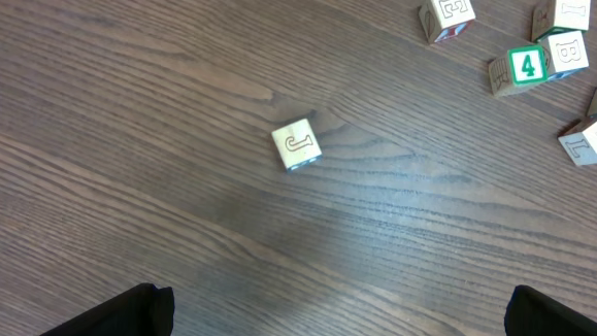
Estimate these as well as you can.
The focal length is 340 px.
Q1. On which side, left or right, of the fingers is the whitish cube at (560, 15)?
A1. Right

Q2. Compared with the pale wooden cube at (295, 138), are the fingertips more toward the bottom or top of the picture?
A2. Bottom

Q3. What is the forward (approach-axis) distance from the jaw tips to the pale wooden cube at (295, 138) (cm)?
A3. 17 cm

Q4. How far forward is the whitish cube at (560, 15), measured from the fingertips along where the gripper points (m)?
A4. 0.23 m

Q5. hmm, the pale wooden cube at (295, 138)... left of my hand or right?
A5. Left

